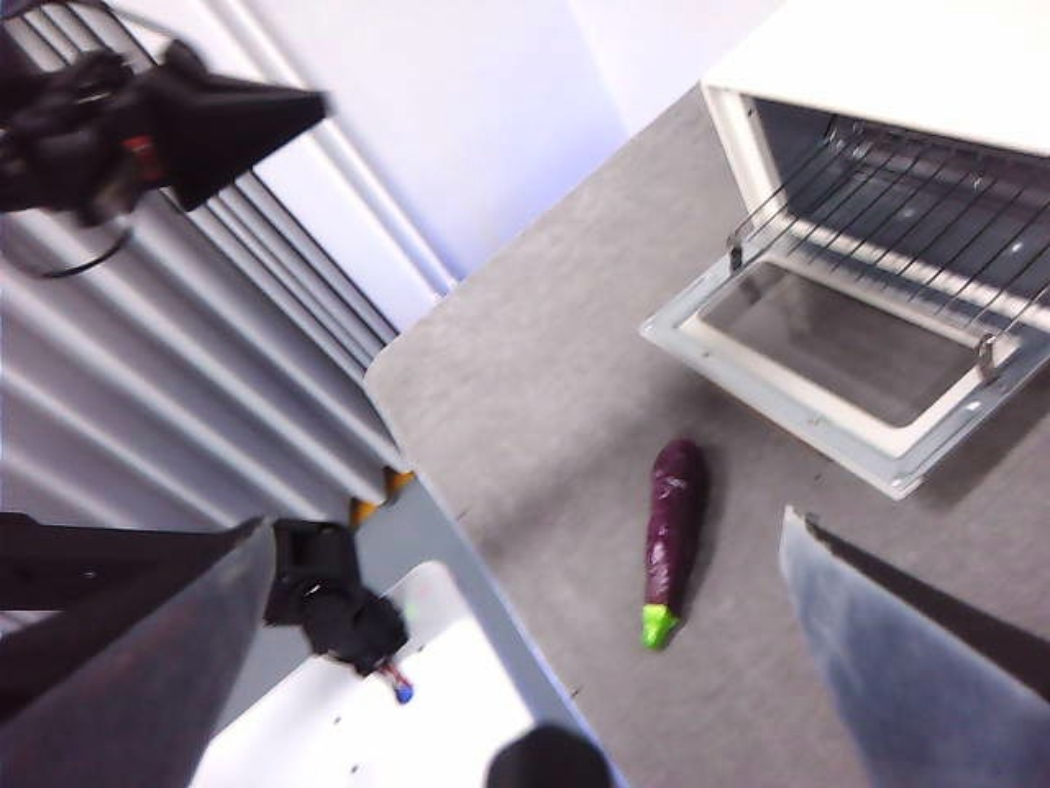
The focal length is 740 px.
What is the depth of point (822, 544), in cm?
11.7
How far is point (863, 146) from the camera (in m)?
0.708
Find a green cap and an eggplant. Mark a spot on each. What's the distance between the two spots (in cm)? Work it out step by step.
Green cap: pixel (658, 619), depth ≈ 53.3 cm
Eggplant: pixel (680, 471), depth ≈ 58.1 cm
Difference in the image plane ≈ 10.4 cm
Depth difference = 58.1 - 53.3 = 4.8 cm
Total distance = √(difference in the image plane² + depth difference²) = √(10.4² + 4.8²) = 11.5 cm
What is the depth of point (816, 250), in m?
0.663
